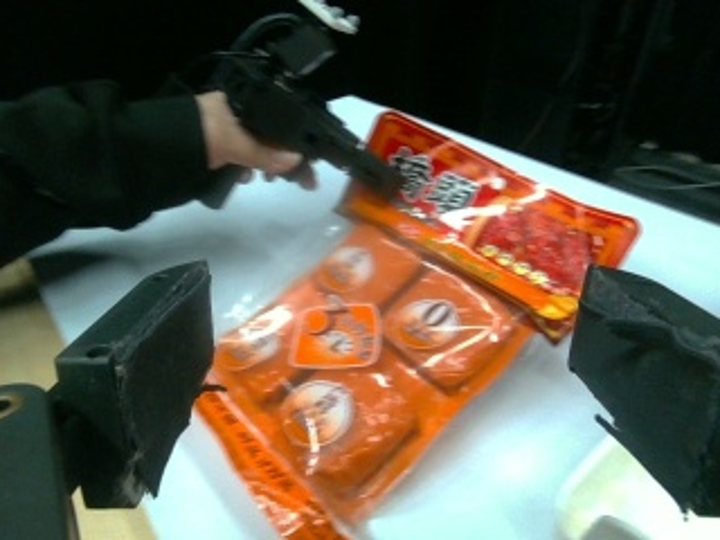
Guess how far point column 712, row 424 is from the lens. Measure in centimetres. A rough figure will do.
Roughly 7 cm

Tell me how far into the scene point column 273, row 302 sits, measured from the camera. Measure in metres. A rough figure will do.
Roughly 0.30 m

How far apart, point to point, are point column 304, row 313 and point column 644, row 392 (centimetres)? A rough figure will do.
Roughly 23 cm

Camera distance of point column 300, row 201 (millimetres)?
Roughly 488 mm

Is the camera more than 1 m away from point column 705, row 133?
Yes

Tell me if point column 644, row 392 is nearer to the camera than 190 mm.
Yes

